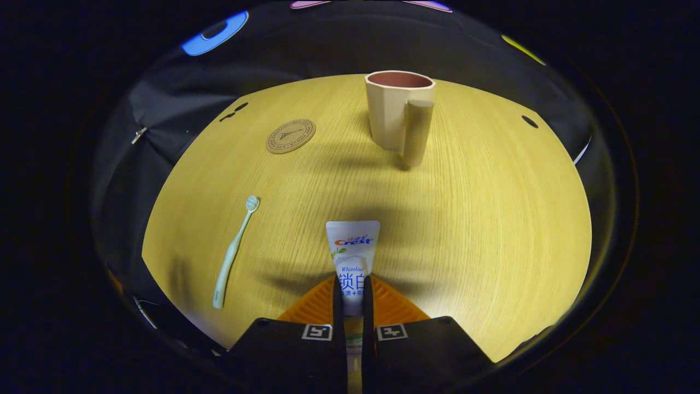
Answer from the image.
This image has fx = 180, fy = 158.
### the depth at pixel x=443, y=88?
Around 303 mm

### Is it more than 60 mm from the camera to pixel x=381, y=284? Return a boolean.
True

### distance from pixel x=437, y=264 to pixel x=346, y=100?
Around 355 mm

### Given pixel x=274, y=76 and pixel x=260, y=142, return the one farther from the camera.
Pixel x=274, y=76

### Need the farther of pixel x=346, y=100 and pixel x=437, y=264 from the camera.
Pixel x=346, y=100

### Work out how far pixel x=392, y=320 is from the camera's viewpoint.
Around 74 mm

